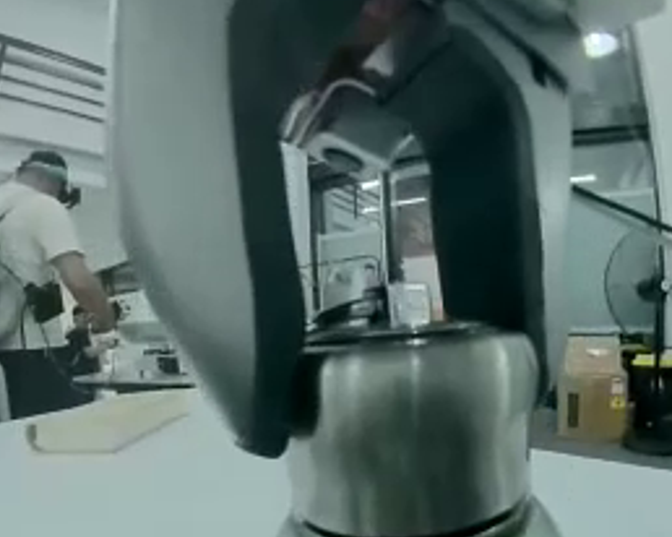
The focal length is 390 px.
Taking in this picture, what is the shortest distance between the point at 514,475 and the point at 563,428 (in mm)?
2858

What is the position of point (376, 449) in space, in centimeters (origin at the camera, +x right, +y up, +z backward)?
(0.6, -2.9, -5.8)

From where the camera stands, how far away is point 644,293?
2346 millimetres

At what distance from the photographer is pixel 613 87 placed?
2981 millimetres

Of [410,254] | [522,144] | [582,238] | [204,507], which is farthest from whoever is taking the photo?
[410,254]

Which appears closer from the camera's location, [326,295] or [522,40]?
[522,40]

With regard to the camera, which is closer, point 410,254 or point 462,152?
point 462,152

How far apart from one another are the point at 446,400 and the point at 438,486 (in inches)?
0.59

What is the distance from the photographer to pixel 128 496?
0.318 m

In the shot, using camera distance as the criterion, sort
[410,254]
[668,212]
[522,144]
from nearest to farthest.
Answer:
1. [522,144]
2. [668,212]
3. [410,254]

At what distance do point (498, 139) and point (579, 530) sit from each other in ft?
0.785

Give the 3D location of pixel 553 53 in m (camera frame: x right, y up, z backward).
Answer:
(0.051, 0.057, -0.088)

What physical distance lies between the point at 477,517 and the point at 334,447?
0.029 metres

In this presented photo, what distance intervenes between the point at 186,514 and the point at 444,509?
0.306 meters

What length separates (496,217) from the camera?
8.8 centimetres

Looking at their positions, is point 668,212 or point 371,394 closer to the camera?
point 371,394

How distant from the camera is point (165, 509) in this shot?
0.288 m

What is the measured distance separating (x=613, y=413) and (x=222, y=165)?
289.2cm

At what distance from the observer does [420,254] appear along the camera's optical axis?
3.715 metres

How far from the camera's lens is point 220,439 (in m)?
0.502

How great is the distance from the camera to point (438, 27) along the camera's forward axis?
3.25 inches

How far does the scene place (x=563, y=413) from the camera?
2.262m

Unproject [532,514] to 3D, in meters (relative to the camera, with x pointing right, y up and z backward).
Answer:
(0.039, -0.049, -0.062)
